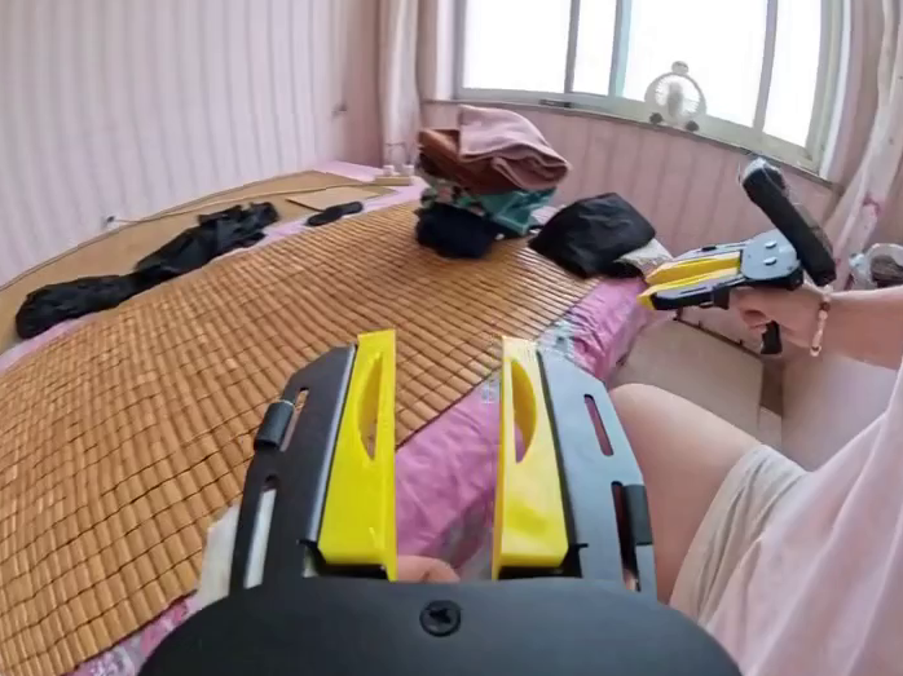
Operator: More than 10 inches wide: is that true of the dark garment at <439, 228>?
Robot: no
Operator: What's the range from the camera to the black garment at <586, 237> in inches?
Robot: 40.8 inches
